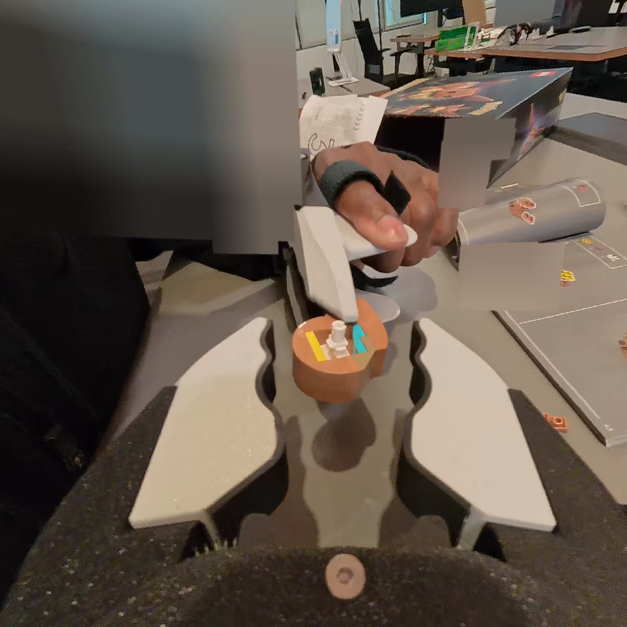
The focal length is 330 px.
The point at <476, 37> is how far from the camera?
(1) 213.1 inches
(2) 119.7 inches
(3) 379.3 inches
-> (2)
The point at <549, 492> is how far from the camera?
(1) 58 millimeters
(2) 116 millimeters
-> (1)
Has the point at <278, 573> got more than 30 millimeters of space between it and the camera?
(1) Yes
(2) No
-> (1)
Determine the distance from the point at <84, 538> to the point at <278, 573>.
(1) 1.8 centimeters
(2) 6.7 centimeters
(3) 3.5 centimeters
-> (3)
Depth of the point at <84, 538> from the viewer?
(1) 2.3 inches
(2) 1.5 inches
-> (1)
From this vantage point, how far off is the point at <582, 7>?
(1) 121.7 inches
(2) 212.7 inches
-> (1)
